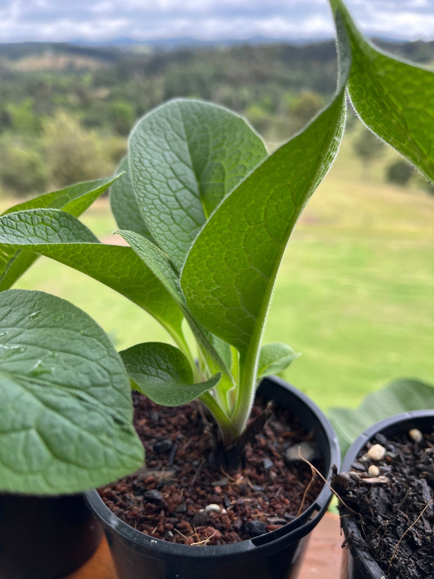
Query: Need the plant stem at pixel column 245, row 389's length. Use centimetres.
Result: About 5.0 centimetres, I think.
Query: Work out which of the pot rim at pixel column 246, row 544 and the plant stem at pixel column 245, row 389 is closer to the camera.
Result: The pot rim is closest.
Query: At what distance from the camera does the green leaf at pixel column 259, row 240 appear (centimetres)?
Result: Around 27.2 centimetres.
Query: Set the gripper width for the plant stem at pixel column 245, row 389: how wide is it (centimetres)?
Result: 1.0 centimetres wide.
